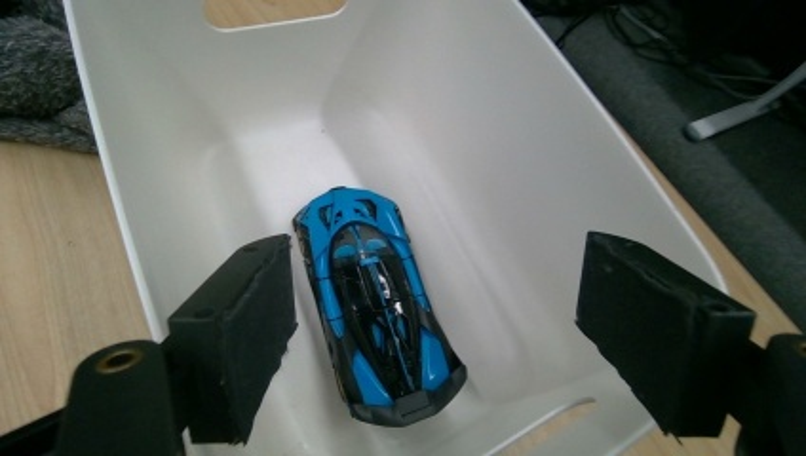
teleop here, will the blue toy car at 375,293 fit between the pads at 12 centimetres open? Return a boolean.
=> true
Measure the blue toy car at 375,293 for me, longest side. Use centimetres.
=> 13.6 centimetres
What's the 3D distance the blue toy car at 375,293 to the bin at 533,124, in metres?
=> 0.124 metres
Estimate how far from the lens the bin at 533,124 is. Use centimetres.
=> 22.3 centimetres
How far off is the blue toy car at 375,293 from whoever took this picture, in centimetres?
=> 21.8 centimetres
